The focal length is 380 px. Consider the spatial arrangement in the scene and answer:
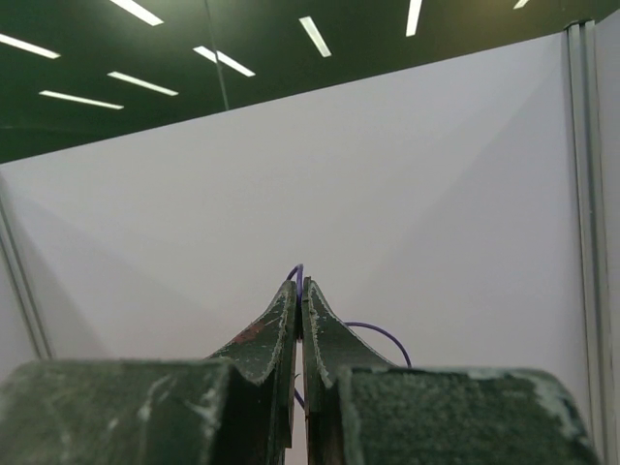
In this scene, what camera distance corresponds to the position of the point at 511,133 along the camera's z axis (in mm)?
637

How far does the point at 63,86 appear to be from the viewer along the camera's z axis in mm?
2710

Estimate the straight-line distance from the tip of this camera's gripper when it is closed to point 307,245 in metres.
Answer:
0.604

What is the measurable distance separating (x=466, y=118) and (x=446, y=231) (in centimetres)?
19.9

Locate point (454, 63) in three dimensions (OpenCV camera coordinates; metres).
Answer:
(0.243, -0.288, 0.630)

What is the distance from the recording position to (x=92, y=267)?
86.6 cm

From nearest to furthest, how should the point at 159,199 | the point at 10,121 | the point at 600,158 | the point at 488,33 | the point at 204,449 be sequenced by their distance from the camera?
1. the point at 204,449
2. the point at 600,158
3. the point at 159,199
4. the point at 488,33
5. the point at 10,121

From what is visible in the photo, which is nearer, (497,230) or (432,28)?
(497,230)

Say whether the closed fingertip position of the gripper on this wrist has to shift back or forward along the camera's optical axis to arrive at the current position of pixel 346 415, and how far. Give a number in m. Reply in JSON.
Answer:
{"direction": "back", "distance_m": 0.114}

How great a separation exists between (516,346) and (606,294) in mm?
175

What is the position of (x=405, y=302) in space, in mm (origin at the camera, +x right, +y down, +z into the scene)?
(186, 130, 739)

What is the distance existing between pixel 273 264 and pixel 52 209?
53.0cm

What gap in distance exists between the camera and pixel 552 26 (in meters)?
2.243

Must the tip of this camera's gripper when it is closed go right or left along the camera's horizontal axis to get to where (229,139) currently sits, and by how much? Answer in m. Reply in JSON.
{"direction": "left", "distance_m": 0.153}

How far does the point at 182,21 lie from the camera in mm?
2335

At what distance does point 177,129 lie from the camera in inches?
29.62

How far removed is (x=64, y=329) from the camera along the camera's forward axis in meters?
0.924

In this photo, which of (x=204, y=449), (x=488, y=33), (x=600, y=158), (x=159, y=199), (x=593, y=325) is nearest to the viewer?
(x=204, y=449)

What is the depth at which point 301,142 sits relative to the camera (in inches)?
27.96

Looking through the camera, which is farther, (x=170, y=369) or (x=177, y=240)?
(x=177, y=240)

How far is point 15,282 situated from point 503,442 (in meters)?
1.130

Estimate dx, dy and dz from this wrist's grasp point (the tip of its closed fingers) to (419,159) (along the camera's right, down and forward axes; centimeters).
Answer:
(20.0, -15.6, 52.6)

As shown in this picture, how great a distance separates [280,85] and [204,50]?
562 mm

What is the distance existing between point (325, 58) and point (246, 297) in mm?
2175

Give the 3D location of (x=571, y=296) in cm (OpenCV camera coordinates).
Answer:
(47.1, 11.0, 67.6)

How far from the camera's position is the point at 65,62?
8.262 ft

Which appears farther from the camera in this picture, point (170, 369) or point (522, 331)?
point (522, 331)
